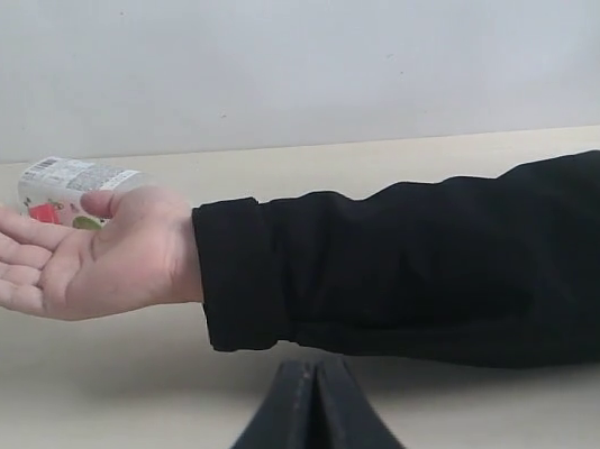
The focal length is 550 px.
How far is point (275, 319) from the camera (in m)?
0.27
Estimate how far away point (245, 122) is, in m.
0.65
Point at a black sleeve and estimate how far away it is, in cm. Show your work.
Pixel: (534, 266)
Edge pixels: (431, 184), (453, 361)
Span in the image = √((453 - 431)² + (361 - 184)²) = 178 px
Physical span ≈ 9.5 cm
Depth = focal length × physical span / span in the image = 550 × 9.5 / 178 = 29.4 cm
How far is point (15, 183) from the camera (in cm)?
61.8
